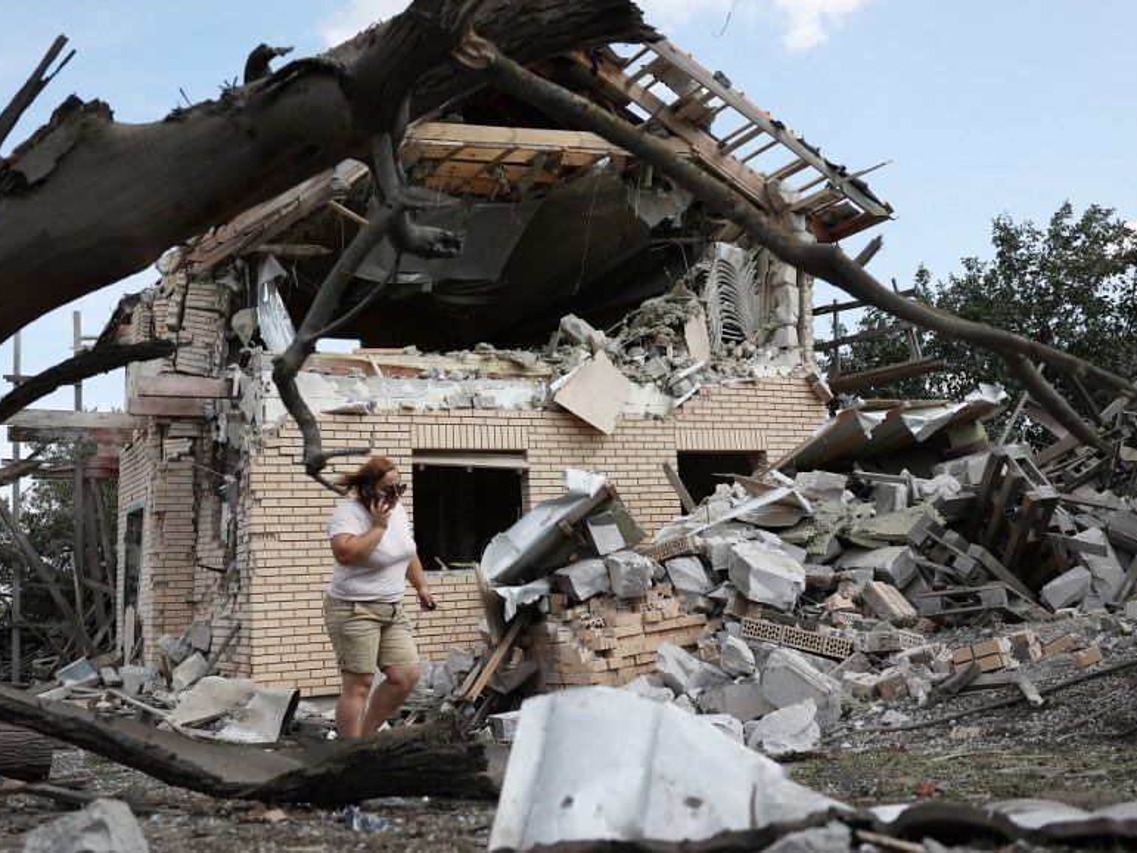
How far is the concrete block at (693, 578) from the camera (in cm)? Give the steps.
Opposite edges: (664, 563), (715, 587)
Actual span ≈ 41.2 cm
Span in the image = sqrt((715 - 664)^2 + (587 - 563)^2) = 56 px
Focal length ≈ 1160 px
Distance from the camera = focal length * actual span / span in the image = 1160 * 41.2 / 56 = 853.4 cm
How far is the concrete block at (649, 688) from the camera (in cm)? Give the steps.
Opposite edges: (622, 685), (675, 698)
Actual span ≈ 35.0 cm
Span in the image = sqrt((675 - 622)^2 + (698 - 685)^2) = 55 px
Distance from the camera = focal length * actual span / span in the image = 1160 * 35.0 / 55 = 738.2 cm
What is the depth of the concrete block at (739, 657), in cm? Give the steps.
Opposite edges: (732, 633), (732, 676)
Actual span ≈ 27.7 cm
Span in the image = 676 - 633 = 43 px
Distance from the camera = focal length * actual span / span in the image = 1160 * 27.7 / 43 = 747.3 cm
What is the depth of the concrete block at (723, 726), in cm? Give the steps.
Opposite edges: (701, 714), (744, 742)
Actual span ≈ 27.2 cm
Span in the image = sqrt((744 - 701)^2 + (742 - 714)^2) = 51 px
Distance from the camera = focal length * actual span / span in the image = 1160 * 27.2 / 51 = 618.7 cm
